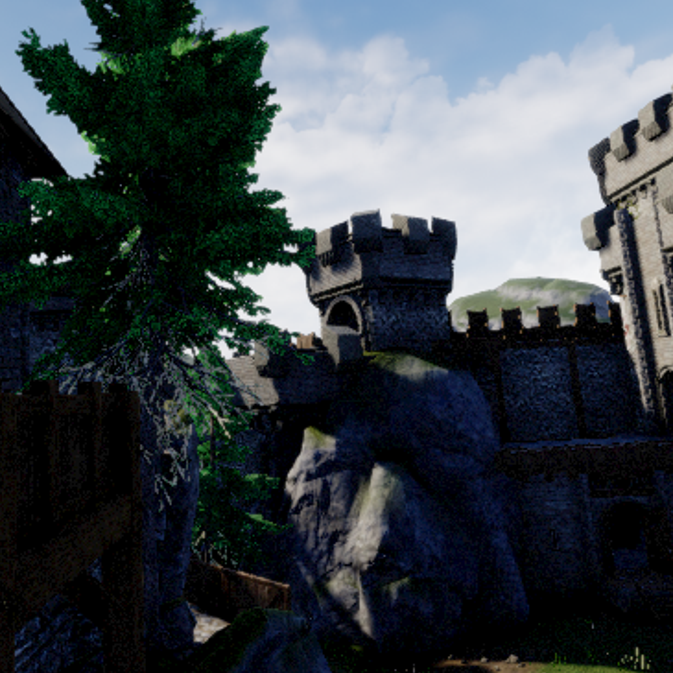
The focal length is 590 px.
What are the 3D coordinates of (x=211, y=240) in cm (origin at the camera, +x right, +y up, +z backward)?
(-173, 131, -777)

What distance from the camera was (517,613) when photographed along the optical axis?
76.8ft

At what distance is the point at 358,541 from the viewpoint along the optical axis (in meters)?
23.3

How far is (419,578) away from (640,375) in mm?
16347

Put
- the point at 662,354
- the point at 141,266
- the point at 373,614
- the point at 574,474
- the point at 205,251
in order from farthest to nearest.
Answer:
the point at 662,354
the point at 574,474
the point at 373,614
the point at 141,266
the point at 205,251

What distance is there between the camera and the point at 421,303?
3147 cm

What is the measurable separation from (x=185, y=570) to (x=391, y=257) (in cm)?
2006

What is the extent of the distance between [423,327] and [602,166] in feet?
61.9

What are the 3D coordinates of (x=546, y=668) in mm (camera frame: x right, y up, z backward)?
(6254, -10105, -19867)

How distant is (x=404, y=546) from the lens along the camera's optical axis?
22.6 m

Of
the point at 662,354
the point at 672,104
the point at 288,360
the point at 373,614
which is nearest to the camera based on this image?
the point at 373,614

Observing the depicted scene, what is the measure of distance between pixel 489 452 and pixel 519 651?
25.0ft

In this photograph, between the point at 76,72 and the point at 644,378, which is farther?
the point at 644,378

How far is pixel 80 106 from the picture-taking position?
28.7 ft

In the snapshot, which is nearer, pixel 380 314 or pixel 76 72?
pixel 76 72

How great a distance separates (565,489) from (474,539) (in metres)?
4.85

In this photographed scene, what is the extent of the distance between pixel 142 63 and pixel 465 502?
21508 mm

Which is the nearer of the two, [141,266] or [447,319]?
[141,266]

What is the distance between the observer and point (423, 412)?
2653 centimetres

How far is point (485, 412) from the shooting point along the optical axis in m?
27.7

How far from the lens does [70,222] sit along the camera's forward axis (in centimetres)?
887

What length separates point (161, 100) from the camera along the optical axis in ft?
26.3

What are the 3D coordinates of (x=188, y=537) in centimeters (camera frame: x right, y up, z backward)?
(-342, -452, -1338)
